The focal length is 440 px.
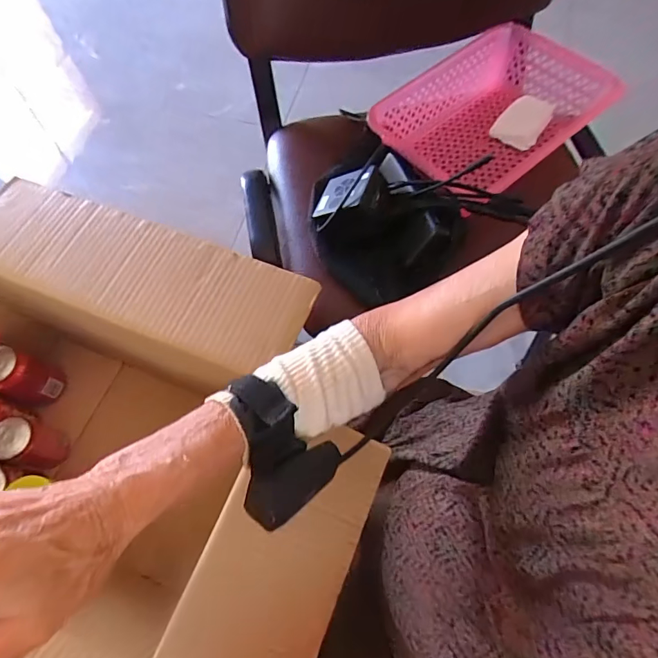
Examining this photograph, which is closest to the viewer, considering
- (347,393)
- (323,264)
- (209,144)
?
(347,393)

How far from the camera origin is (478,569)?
353mm

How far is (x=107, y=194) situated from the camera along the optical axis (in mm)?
1298

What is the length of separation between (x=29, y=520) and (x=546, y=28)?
0.856 m

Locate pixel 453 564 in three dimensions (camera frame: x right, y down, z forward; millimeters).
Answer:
(103, 195, 367)

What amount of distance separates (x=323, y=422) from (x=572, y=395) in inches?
6.37

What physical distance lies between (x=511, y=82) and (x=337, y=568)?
76.4 centimetres

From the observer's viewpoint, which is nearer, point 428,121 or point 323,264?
point 323,264

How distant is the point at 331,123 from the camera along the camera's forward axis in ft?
2.297

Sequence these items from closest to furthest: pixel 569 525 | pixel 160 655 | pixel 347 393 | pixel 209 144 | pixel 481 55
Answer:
pixel 569 525, pixel 347 393, pixel 160 655, pixel 481 55, pixel 209 144

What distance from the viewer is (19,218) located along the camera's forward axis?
1.783ft

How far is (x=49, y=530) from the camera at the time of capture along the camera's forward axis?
0.720ft

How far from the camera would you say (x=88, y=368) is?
29.19 inches

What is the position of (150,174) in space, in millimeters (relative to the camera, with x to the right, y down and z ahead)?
(-498, -431, 1241)

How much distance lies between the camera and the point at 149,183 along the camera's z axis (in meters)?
1.235

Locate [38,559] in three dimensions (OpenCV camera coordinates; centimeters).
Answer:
(-13.7, 10.9, 20.9)

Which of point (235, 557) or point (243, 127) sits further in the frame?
point (243, 127)

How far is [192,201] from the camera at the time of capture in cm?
126.6

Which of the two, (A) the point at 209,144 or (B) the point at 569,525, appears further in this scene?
(A) the point at 209,144

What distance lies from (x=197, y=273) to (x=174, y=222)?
862 mm

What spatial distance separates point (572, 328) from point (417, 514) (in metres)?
0.246

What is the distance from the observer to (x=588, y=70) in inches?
25.39

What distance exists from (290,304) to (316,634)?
1.053ft
